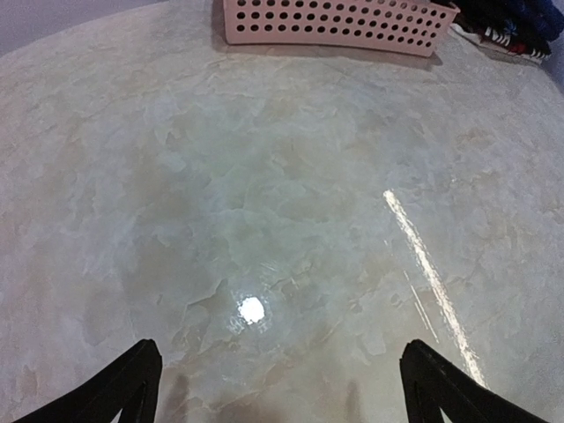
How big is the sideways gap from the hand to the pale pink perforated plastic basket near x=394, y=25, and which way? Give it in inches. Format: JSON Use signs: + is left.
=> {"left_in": -5.3}
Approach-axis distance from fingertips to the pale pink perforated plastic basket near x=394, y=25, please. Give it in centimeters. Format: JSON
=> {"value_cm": 29.8}
